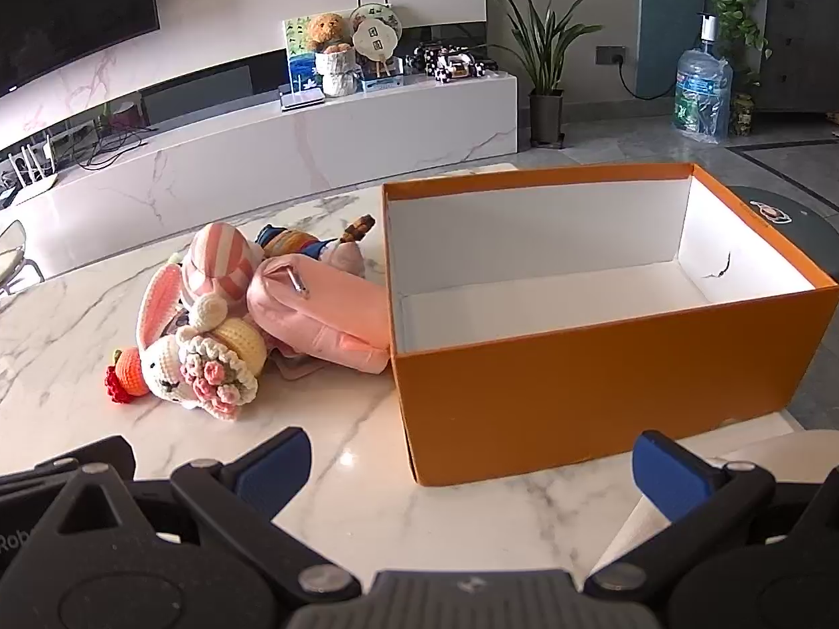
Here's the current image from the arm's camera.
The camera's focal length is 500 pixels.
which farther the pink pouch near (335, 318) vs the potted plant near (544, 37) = potted plant
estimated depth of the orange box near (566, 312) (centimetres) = 43.5
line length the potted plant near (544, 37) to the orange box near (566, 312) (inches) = 62.9
